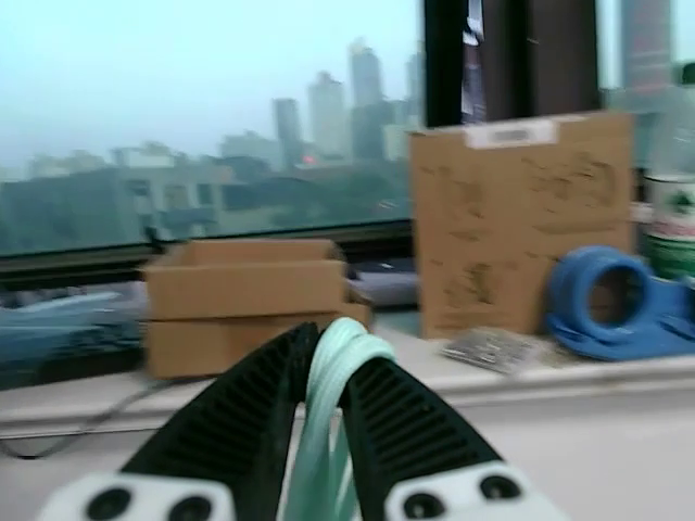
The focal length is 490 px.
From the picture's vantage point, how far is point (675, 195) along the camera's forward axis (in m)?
0.47

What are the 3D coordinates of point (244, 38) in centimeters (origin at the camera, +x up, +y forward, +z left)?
(26.6, 61.2, 12.3)

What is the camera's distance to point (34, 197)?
0.68 meters

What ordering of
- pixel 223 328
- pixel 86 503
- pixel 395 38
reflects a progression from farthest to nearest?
pixel 395 38 → pixel 223 328 → pixel 86 503

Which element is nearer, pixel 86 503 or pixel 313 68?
pixel 86 503

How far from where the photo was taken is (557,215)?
19.03 inches

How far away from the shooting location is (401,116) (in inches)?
25.47

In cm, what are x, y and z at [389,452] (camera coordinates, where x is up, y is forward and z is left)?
(-3.6, 9.0, -0.8)

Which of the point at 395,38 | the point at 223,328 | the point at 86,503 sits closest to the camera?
the point at 86,503

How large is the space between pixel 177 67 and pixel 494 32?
38.3 cm

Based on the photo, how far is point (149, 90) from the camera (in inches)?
24.94

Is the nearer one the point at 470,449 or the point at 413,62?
the point at 470,449

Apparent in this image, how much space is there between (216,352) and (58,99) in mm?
427

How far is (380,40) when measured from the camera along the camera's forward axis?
2.021 feet

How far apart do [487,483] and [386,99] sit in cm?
60.9

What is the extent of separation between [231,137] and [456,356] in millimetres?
401

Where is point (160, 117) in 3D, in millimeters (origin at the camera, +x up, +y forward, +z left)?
(177, 645, 240)

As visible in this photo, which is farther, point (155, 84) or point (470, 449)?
point (155, 84)

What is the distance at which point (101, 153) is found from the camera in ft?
2.16

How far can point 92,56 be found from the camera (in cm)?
61.9

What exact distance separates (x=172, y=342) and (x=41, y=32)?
0.45 metres

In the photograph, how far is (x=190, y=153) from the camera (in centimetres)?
66.0

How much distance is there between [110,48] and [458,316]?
533mm
